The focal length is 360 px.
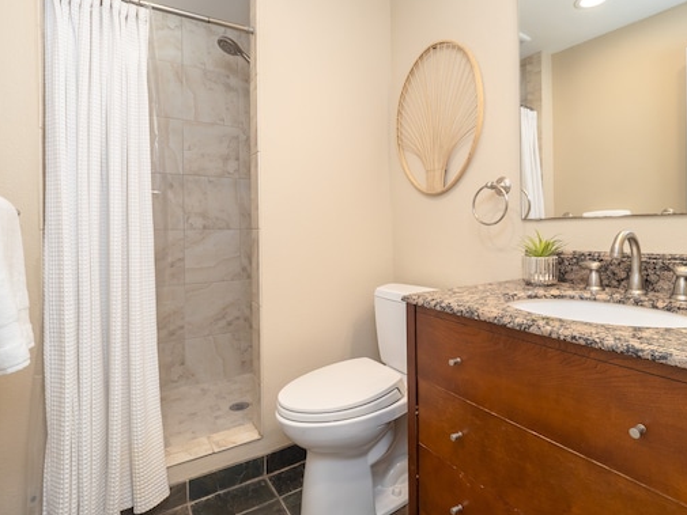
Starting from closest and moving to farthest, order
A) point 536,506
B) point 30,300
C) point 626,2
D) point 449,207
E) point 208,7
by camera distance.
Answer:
point 536,506 < point 626,2 < point 30,300 < point 449,207 < point 208,7

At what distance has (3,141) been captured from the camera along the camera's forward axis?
3.96 ft

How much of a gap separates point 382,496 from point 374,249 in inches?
43.1

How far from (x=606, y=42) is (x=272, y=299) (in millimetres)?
1564

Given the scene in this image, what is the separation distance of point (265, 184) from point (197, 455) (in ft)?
3.81

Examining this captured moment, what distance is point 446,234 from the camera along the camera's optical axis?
163 cm

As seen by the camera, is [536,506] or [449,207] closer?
[536,506]

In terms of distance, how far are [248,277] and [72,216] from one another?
1.28 m

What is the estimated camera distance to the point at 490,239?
1438 mm

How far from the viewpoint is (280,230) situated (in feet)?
5.38

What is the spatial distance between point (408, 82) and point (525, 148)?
0.79 metres

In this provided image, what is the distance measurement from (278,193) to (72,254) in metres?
0.77

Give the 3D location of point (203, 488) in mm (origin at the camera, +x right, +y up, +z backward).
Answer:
(-557, -926, -1545)

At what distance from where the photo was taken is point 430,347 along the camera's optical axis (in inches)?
39.7

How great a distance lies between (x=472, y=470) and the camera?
89cm

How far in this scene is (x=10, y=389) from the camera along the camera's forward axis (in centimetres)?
125

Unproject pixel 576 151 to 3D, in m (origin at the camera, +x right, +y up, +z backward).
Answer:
(0.80, 0.37, -1.15)

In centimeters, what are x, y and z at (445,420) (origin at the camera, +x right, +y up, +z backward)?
(28, -43, -97)

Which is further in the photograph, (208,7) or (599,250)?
(208,7)

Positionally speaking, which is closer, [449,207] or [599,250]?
[599,250]

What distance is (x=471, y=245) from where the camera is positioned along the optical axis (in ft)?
5.00

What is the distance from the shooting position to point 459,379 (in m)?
0.92

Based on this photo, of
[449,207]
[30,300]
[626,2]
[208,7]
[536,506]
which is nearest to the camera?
[536,506]
